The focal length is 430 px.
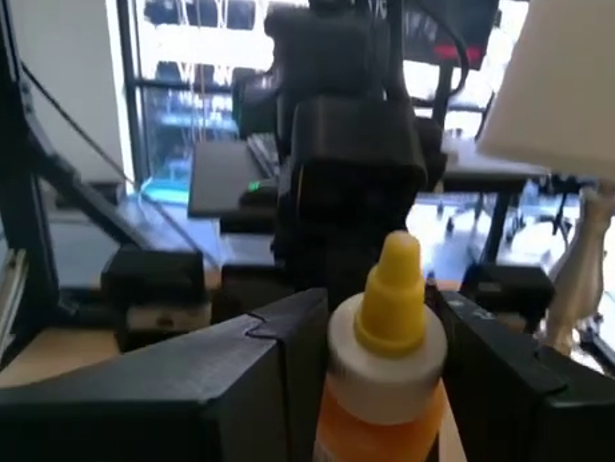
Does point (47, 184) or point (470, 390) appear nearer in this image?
point (470, 390)

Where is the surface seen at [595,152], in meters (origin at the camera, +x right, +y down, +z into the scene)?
(0.216, -0.059, 0.306)

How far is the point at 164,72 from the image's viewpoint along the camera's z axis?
127.50 inches

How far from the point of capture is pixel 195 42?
3.149 metres

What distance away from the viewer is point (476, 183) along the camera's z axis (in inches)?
35.79

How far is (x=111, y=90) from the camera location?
3.236 meters

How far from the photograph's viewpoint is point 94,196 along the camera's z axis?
0.528 metres

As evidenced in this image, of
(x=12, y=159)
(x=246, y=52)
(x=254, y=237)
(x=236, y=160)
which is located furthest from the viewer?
(x=246, y=52)

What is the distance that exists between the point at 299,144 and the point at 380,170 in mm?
31

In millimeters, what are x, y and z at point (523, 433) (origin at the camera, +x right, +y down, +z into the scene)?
(31, 29, 60)

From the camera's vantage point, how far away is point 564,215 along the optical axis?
121.98 inches

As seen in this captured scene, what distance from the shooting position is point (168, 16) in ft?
10.176

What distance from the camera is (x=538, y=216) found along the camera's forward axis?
10.494 ft

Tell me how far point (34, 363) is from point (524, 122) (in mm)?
570

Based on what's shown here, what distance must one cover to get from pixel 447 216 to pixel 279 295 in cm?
345.1

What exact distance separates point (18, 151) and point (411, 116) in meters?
0.482

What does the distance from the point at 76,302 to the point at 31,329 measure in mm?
56

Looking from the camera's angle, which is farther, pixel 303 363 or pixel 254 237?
pixel 254 237

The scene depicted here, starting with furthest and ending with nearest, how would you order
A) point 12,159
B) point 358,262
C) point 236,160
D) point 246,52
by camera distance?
point 246,52 > point 236,160 > point 12,159 > point 358,262

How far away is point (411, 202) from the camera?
0.174 metres

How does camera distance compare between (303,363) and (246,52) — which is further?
(246,52)

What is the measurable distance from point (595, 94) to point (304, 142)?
0.908 feet

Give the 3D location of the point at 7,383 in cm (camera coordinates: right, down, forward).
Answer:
(-31.7, 16.2, 48.3)
